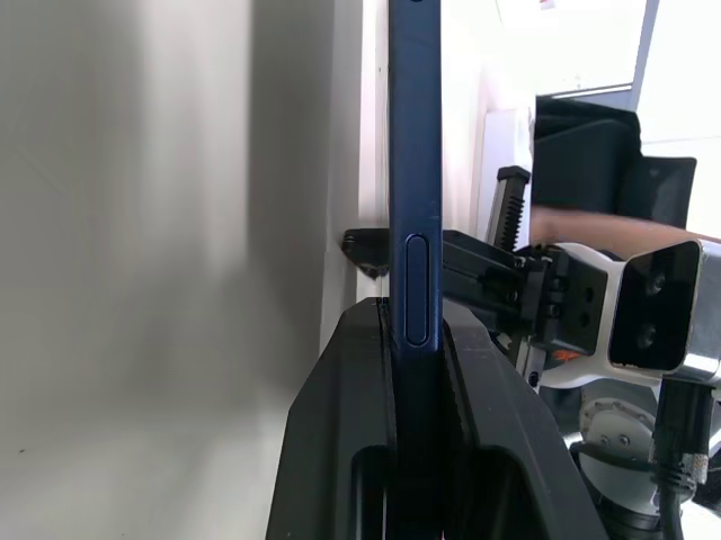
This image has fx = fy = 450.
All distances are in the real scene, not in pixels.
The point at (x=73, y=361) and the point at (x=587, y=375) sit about 16.8 centimetres from each other.
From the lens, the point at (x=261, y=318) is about 11.8 centimetres away.
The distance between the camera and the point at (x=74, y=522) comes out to 7.7 centimetres.
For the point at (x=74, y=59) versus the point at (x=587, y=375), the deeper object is the point at (x=587, y=375).
